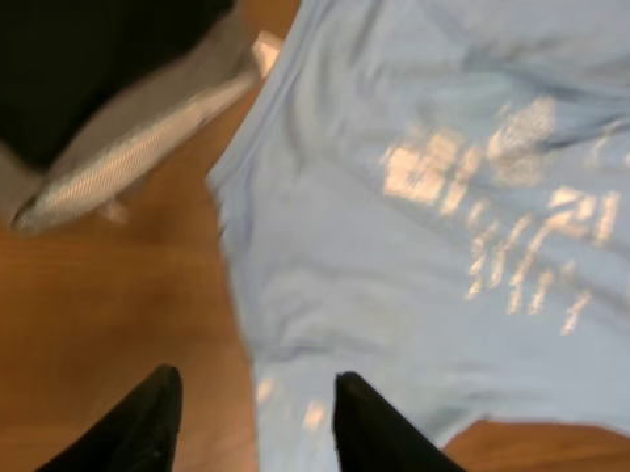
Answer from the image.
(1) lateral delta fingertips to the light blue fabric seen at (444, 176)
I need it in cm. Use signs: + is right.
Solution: 17.1
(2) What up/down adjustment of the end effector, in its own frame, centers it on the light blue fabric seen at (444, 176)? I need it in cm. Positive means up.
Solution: -5.1
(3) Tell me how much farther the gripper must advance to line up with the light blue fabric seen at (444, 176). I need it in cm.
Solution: 31.0
